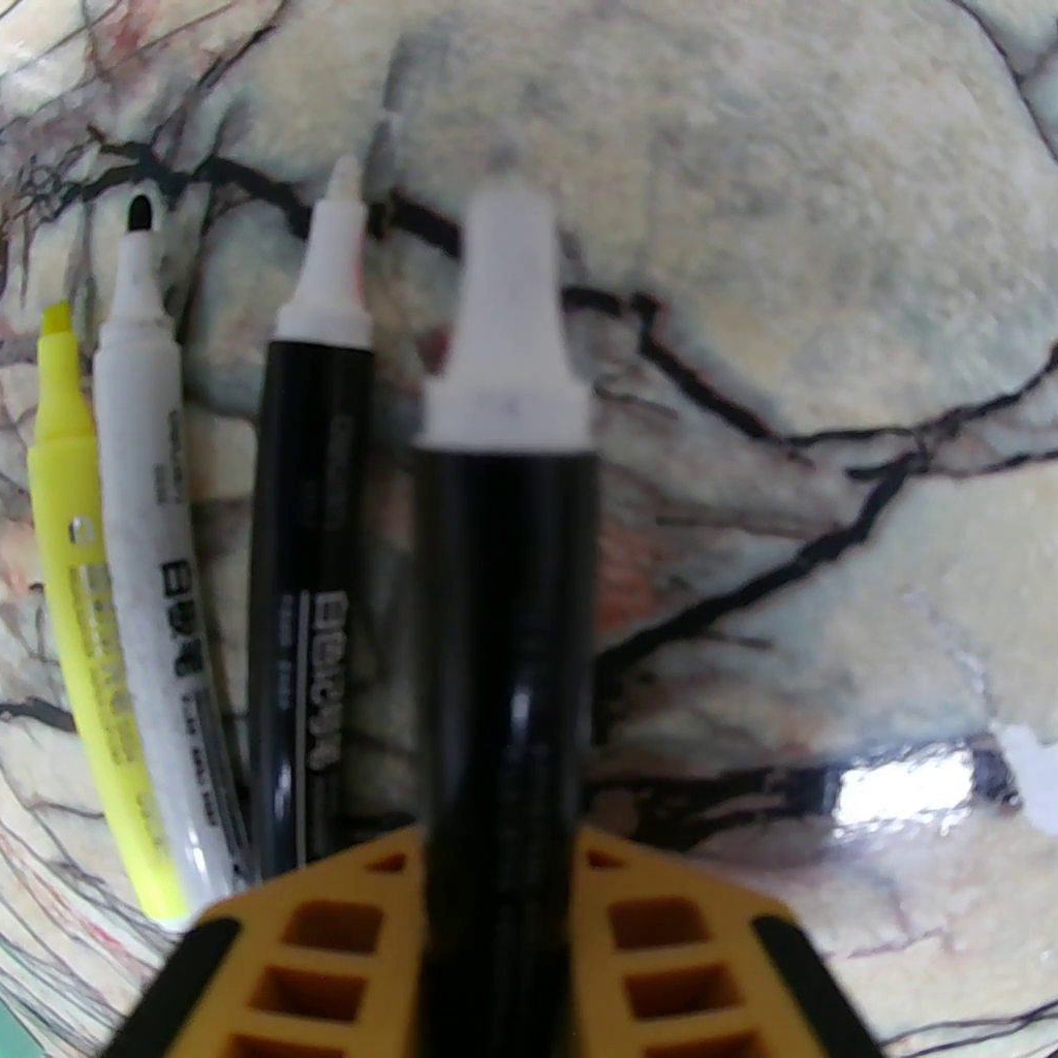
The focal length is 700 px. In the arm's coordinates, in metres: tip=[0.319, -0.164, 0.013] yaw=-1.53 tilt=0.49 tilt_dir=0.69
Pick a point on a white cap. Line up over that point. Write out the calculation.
White cap: pixel (324, 310)
Spot straight below the gripper: (472, 810)
Gap right in the picture ~ -0.015 m
Gap up in the picture ~ 0.071 m
Picture right, in the arm's axes = (cos(yaw), sin(yaw)) = (cos(-1.53), sin(-1.53)) = (0.041, -0.999)
Picture up, in the arm's axes = (-sin(yaw), cos(yaw)) = (0.999, 0.041)
Move = gap right * picture right + gap up * picture up = -0.015 * (0.041, -0.999) + 0.071 * (0.999, 0.041) = (0.070, 0.018) m
New position = tip + move = (0.319, -0.164) + (0.070, 0.018) = (0.389, -0.146) m
Length of the move = sqrt(0.070**2 + 0.018**2) = 0.072 m
Already lined up (within 0.02 m)? 0.072 >= 0.02, so no
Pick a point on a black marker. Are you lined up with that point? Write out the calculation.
Black marker: pixel (503, 461)
Spot straight below the gripper: (472, 810)
Gap right in the picture ~ 0.015 m
Gap up in the picture ~ 0.053 m
Picture right, in the arm's axes = (cos(yaw), sin(yaw)) = (cos(-1.53), sin(-1.53)) = (0.041, -0.999)
Picture up, in the arm's axes = (-sin(yaw), cos(yaw)) = (0.999, 0.041)
Move = gap right * picture right + gap up * picture up = 0.015 * (0.041, -0.999) + 0.053 * (0.999, 0.041) = (0.054, -0.013) m
New position = tip + move = (0.319, -0.164) + (0.054, -0.013) = (0.373, -0.177) m
Length of the move = sqrt(0.054**2 + (-0.013)**2) = 0.056 m
Lined up (within 0.02 m)? 0.056 >= 0.02, so no
